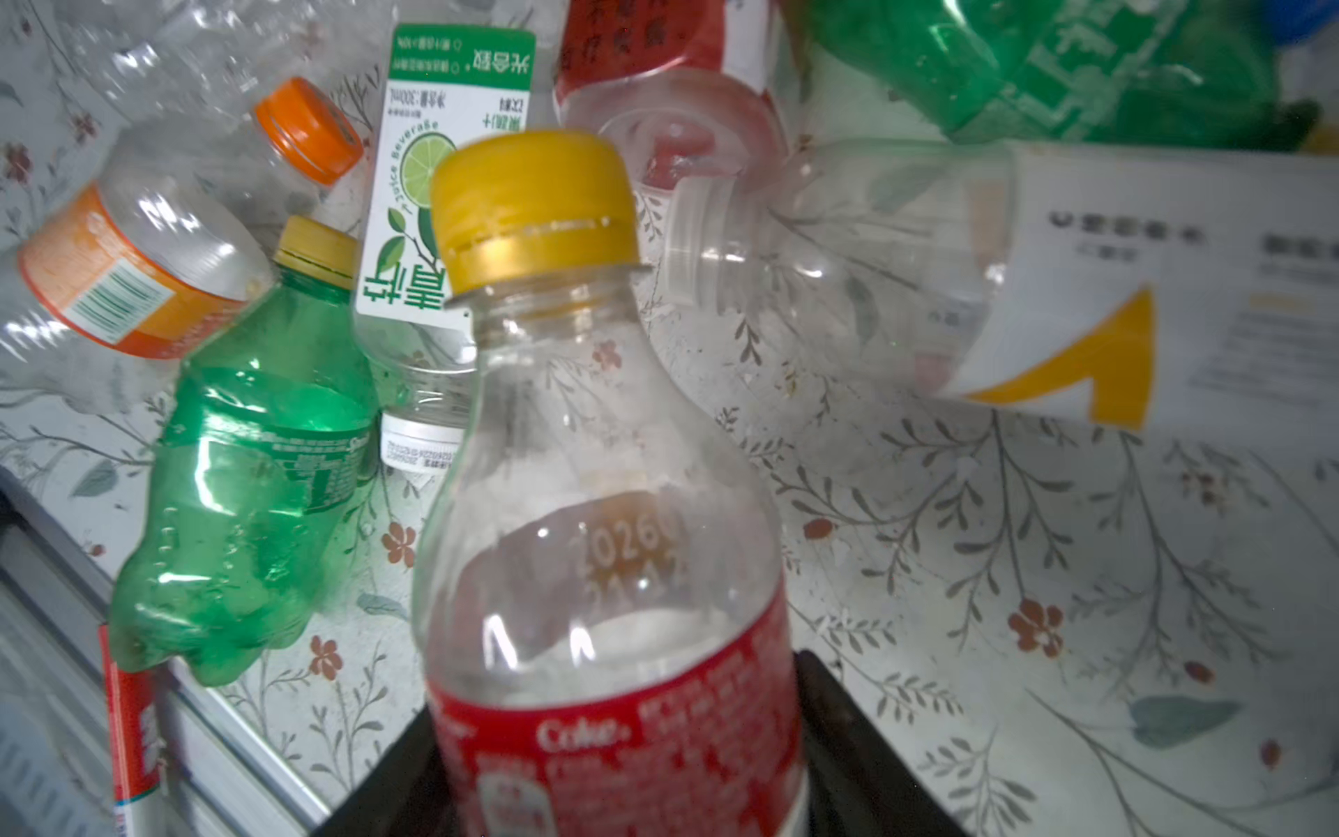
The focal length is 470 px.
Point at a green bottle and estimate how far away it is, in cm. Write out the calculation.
Pixel: (225, 577)
Edge pixels: (196, 678), (333, 230)
Span in the image = sqrt((333 - 196)**2 + (678 - 230)**2) = 468 px
Real span ~ 15.6 cm
Distance from the camera = focal length * real span / span in the image = 470 * 15.6 / 468 = 15.7 cm
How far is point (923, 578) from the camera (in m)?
0.17
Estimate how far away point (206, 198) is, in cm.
17.3
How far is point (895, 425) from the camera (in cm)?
17.3
